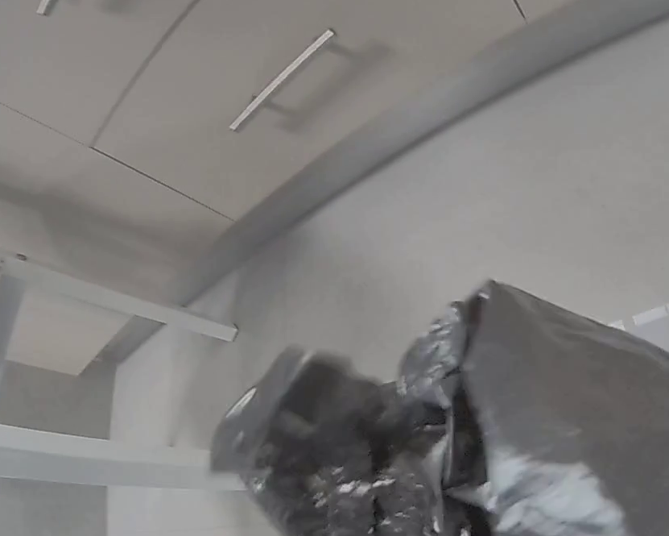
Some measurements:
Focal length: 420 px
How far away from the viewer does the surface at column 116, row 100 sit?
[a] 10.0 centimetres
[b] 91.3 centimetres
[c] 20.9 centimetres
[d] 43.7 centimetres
[d] 43.7 centimetres
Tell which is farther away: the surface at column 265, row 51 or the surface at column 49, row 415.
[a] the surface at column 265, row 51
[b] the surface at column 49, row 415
[b] the surface at column 49, row 415
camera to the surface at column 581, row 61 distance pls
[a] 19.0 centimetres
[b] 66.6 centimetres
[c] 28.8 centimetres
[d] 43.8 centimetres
[d] 43.8 centimetres
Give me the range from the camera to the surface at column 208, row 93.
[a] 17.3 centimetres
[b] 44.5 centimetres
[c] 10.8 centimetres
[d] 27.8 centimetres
[b] 44.5 centimetres
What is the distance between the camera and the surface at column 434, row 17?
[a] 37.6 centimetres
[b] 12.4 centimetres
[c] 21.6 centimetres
[a] 37.6 centimetres
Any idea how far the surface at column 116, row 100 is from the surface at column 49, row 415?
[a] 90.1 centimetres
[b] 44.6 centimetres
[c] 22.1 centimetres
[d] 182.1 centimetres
[a] 90.1 centimetres
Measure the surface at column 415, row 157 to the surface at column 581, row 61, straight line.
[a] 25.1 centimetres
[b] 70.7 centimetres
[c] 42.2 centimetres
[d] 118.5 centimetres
[a] 25.1 centimetres
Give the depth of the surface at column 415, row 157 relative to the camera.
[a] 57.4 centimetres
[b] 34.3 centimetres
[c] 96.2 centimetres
[a] 57.4 centimetres
